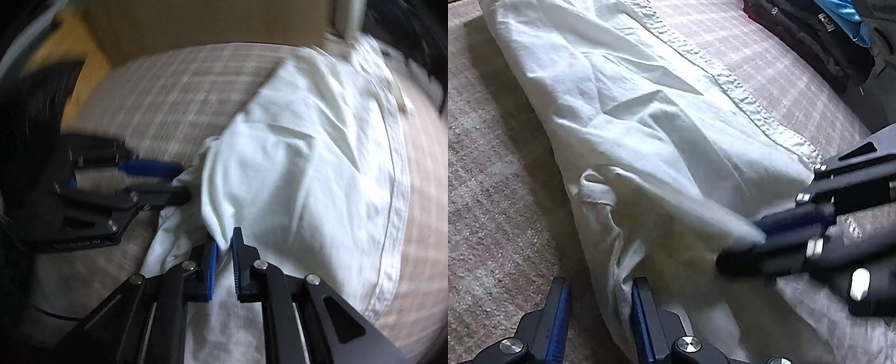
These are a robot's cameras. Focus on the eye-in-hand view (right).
pixel <635, 215> vs pixel <823, 50> farther: Pixel <823, 50>.
camera depth of pixel <636, 220>: 0.13 m.
est. distance pixel <615, 278> to pixel <823, 50>: 0.52 m.
